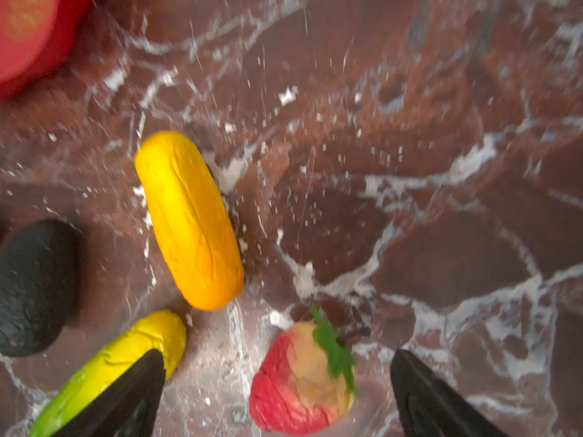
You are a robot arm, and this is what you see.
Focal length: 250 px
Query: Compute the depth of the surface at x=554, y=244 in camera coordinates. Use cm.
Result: 16.1 centimetres.
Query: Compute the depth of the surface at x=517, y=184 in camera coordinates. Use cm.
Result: 16.6 centimetres.
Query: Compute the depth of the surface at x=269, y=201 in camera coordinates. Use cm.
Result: 18.4 centimetres.
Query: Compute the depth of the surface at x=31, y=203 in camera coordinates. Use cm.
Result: 21.0 centimetres.
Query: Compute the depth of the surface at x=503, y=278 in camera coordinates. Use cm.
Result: 16.2 centimetres.
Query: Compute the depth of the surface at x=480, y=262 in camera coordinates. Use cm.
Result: 16.4 centimetres.
